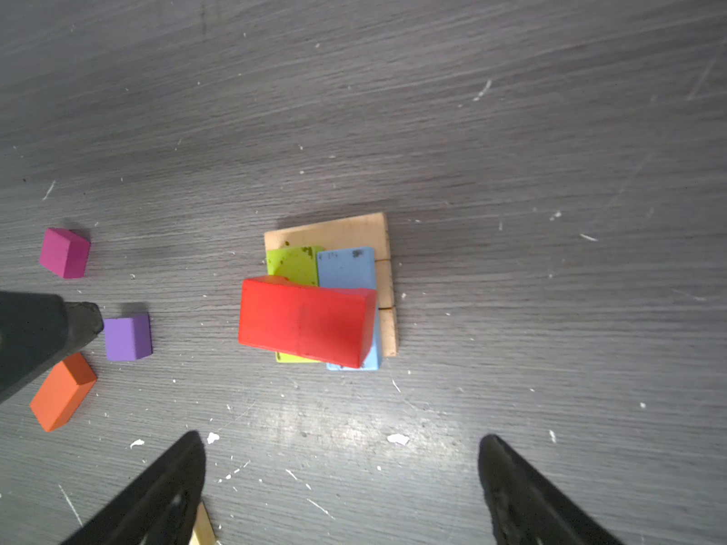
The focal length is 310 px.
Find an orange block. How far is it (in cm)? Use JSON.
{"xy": [70, 381], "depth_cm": 25.1}
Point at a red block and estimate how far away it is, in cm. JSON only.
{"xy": [312, 322], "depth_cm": 13.3}
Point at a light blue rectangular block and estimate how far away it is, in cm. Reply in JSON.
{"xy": [346, 267], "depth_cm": 15.9}
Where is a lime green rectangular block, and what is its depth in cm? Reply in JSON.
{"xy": [291, 264], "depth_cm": 16.9}
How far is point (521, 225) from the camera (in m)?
0.160
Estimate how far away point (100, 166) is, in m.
0.247
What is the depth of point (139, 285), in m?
0.242
